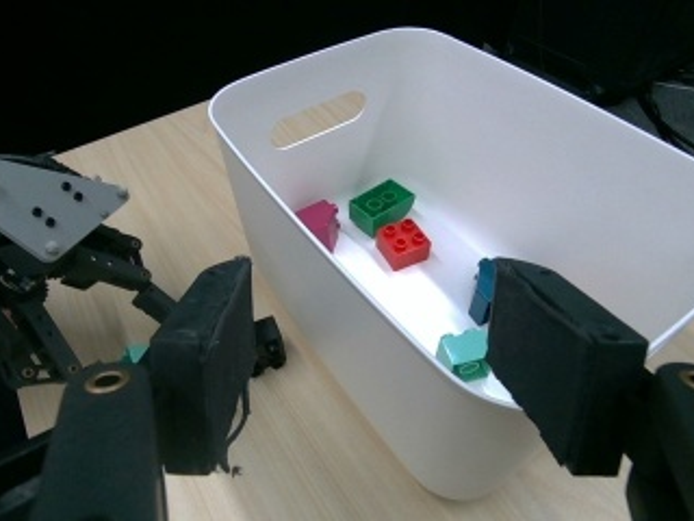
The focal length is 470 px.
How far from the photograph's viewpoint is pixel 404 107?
37.6cm

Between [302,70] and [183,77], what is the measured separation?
2.181 ft

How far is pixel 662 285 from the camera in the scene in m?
0.266

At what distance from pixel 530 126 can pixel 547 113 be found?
0.015 metres

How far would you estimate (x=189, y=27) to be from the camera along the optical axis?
0.828 meters

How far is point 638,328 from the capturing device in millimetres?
281

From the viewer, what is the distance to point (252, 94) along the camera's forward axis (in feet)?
0.989

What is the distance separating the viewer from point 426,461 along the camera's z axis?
0.757ft

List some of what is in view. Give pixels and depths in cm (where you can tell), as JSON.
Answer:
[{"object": "blue brick", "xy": [484, 291]}, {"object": "green brick", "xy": [382, 202], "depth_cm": 39.7}, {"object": "red brick", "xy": [402, 244], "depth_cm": 36.9}, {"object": "teal brick", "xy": [463, 350], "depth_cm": 29.4}, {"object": "dark pink brick", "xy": [319, 222]}]

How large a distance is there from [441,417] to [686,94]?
2.048 meters

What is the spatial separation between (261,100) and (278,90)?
0.014m

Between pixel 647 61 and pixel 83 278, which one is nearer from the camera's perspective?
pixel 83 278

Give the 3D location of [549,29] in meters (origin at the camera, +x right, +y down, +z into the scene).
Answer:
(0.704, -0.803, 1.651)

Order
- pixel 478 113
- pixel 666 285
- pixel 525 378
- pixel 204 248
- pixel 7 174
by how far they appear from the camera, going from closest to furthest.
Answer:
pixel 525 378, pixel 7 174, pixel 666 285, pixel 478 113, pixel 204 248

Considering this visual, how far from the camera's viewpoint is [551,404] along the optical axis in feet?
0.270

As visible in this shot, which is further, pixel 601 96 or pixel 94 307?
pixel 601 96

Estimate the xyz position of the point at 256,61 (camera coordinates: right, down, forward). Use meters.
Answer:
(-0.187, -0.412, 0.969)

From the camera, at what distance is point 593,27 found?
1549mm
